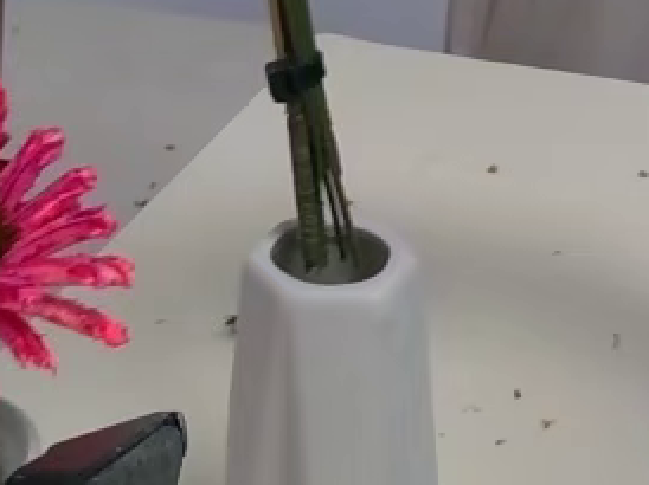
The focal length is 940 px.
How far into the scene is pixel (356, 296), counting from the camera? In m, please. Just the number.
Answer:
0.220
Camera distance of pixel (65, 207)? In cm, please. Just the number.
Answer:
16.2
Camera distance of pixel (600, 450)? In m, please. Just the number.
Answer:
0.367
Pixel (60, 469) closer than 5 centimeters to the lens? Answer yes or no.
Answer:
No.
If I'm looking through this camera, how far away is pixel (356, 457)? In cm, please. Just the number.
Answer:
23.3
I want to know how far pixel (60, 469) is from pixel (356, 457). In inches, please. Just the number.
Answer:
6.3
